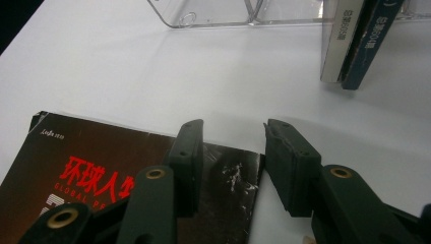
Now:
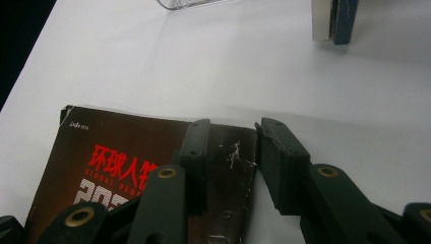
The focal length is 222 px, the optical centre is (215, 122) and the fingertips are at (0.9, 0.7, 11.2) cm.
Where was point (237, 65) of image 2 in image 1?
[239, 92]
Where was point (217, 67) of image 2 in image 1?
[217, 91]
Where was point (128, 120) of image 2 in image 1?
[111, 131]
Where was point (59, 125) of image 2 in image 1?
[28, 132]
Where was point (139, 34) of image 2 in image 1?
[135, 46]
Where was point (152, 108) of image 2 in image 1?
[142, 122]
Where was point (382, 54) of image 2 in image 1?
[389, 104]
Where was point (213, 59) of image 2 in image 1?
[214, 83]
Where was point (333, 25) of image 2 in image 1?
[345, 71]
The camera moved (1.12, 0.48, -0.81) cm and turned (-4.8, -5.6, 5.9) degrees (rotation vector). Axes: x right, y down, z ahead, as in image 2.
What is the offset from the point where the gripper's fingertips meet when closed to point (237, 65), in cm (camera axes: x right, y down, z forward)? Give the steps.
Same point in image 1: (239, 92)
Lens distortion: small
Corrected for the turn = (239, 92) rotated by (4.8, 5.6, -5.9) degrees = (257, 69)
Parallax in x = 257 − 237 = 20 px
Pixels from centre = 257 − 215 = 42 px
Depth = (focal length × move right − pixels from centre × move ahead) / parallax = (222 × 1.12 − 42 × (-0.81)) / 20 = (248.64 − (-34.02)) / 20 = 282.66 / 20 = 14.1 cm
Right of the camera = (x − centre x) × depth / focal length = (237 − 215) × 14.1 / 222 = 1.4 cm
Down from the camera = (y − centre y) × depth / focal length = (65 − 122) × 14.1 / 222 = -3.6 cm
From the fingertips = (right, down, depth) − fingertips = (1.4, -3.6, 14.1) − (0.9, 0.7, 11.2) = (0.5, -4.3, 2.9) cm
Between the fingers? no
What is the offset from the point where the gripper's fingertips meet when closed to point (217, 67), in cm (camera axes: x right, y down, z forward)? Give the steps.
Same point in image 1: (217, 91)
Lens distortion: small
Corrected for the turn = (217, 91) rotated by (4.8, 5.6, -5.9) degrees = (235, 70)
Parallax in x = 235 − 217 = 18 px
Pixels from centre = 235 − 215 = 20 px
Depth = (focal length × move right − pixels from centre × move ahead) / parallax = (222 × 1.12 − 20 × (-0.81)) / 18 = (248.64 − (-16.2)) / 18 = 264.84 / 18 = 14.7 cm
Right of the camera = (x − centre x) × depth / focal length = (217 − 215) × 14.7 / 222 = 0.1 cm
Down from the camera = (y − centre y) × depth / focal length = (67 − 122) × 14.7 / 222 = -3.6 cm
From the fingertips = (right, down, depth) − fingertips = (0.1, -3.6, 14.7) − (0.9, 0.7, 11.2) = (-0.8, -4.3, 3.5) cm
Between the fingers? no
